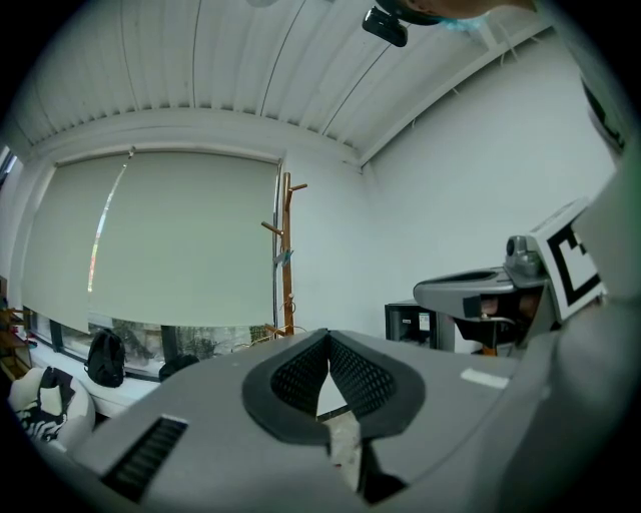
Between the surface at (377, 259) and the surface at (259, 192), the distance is 1.36 m.
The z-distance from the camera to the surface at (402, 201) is 1.34 m.
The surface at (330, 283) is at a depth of 1.23 m.
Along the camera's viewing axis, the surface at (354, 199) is 1.58 m out.
